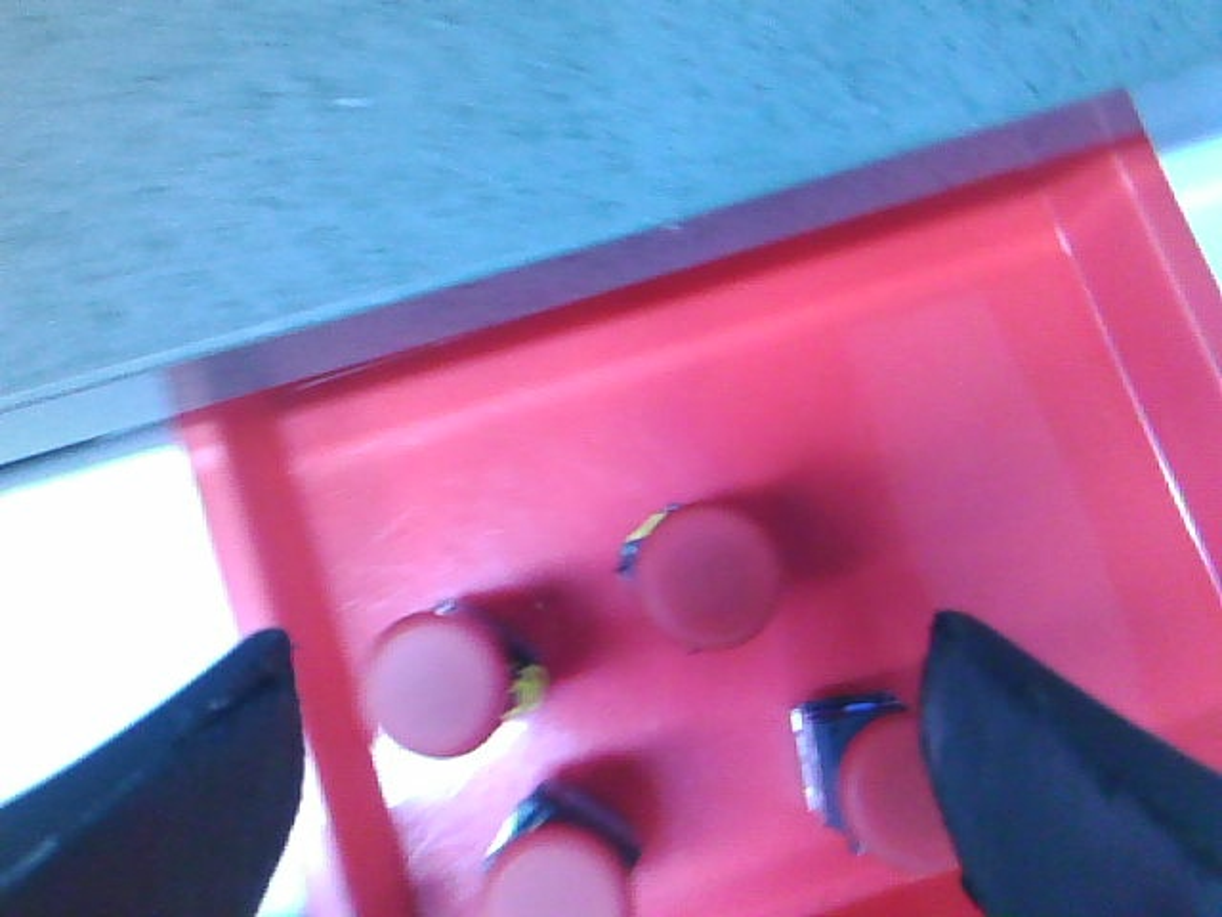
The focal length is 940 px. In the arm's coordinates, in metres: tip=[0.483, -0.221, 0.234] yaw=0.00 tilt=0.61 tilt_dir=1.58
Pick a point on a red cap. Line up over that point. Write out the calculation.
Red cap: pixel (440, 677)
Spot straight below the gripper: (630, 682)
Offset right in the picture ≈ -0.048 m
Offset up in the picture ≈ 0.003 m
Picture right, in the arm's axes = (cos(yaw), sin(yaw)) = (cos(0.00), sin(0.00)) = (1.000, 0.000)
Picture up, in the arm's axes = (-sin(yaw), cos(yaw)) = (0.000, 1.000)
Move = offset right × picture right + offset up × picture up = -0.048 × (1.000, 0.000) + 0.003 × (0.000, 1.000) = (-0.048, 0.003) m
New position = tip + move = (0.483, -0.221) + (-0.048, 0.003) = (0.435, -0.218) m
Distance to move = √((-0.048)² + 0.003²) = 0.048 m
Already lined up (within 0.02 m)? 0.048 ≥ 0.02, so no
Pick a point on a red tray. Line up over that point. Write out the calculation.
Red tray: pixel (957, 392)
Spot straight below the gripper: (630, 682)
Offset right in the picture ≈ 0.115 m
Offset up in the picture ≈ 0.095 m
Picture right, in the arm's axes = (cos(yaw), sin(yaw)) = (cos(0.00), sin(0.00)) = (1.000, 0.000)
Picture up, in the arm's axes = (-sin(yaw), cos(yaw)) = (0.000, 1.000)
Move = offset right × picture right + offset up × picture up = 0.115 × (1.000, 0.000) + 0.095 × (0.000, 1.000) = (0.115, 0.095) m
New position = tip + move = (0.483, -0.221) + (0.115, 0.095) = (0.598, -0.126) m
Distance to move = √(0.115² + 0.095²) = 0.149 m
Already lined up (within 0.02 m)? 0.149 ≥ 0.02, so no
